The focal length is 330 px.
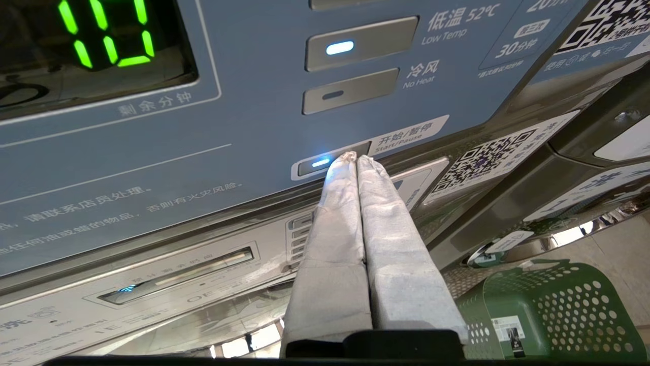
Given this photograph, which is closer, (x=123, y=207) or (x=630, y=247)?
(x=123, y=207)

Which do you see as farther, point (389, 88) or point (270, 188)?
point (270, 188)

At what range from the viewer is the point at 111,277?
6.00 inches

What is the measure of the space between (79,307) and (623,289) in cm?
150.1

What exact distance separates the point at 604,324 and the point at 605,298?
2.49 inches

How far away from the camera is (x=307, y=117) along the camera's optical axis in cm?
11.3

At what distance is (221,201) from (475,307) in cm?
83.1

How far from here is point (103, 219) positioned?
11.6cm

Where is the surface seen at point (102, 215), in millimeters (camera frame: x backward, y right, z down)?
(-114, -75, 10)

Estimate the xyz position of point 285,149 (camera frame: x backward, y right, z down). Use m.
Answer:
(-0.123, -0.014, -0.014)

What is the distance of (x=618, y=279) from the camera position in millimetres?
1133

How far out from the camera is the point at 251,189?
136 millimetres

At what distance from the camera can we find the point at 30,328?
0.160m

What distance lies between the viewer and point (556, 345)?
0.904 meters

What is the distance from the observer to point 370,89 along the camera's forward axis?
115 millimetres

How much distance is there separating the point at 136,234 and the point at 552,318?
1.121 metres
